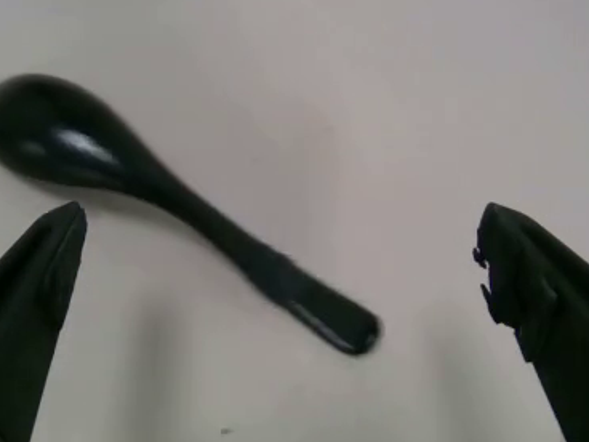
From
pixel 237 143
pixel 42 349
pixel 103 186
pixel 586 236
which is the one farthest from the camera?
pixel 586 236

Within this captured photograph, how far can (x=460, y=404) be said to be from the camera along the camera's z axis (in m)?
0.222

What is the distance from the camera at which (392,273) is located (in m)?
0.231

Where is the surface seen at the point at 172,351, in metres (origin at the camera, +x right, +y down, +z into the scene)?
(-0.047, 0.049, 0.191)

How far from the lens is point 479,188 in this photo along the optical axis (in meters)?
0.261

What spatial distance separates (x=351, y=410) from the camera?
8.11 inches

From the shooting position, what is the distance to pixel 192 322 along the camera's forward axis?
0.646 feet

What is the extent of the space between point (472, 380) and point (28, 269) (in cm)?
19.3

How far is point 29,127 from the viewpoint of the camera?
7.08 inches

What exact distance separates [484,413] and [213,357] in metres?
0.118

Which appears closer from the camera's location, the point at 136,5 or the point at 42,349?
the point at 42,349

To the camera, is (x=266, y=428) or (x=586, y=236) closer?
(x=266, y=428)

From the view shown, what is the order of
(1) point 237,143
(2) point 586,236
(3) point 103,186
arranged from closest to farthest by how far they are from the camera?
1. (3) point 103,186
2. (1) point 237,143
3. (2) point 586,236

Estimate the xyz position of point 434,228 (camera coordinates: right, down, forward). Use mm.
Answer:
(63, 4, 245)

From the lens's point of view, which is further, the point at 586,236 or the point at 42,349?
the point at 586,236

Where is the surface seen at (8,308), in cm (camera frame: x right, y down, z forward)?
(-5.0, 1.5, 8.6)

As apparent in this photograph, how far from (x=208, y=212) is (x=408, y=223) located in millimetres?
98

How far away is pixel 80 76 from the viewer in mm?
213

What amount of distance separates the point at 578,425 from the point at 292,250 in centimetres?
13.9

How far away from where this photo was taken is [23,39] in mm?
211

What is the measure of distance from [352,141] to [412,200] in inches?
1.53

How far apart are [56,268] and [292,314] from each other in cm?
12.2

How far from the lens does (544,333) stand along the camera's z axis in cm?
10.1
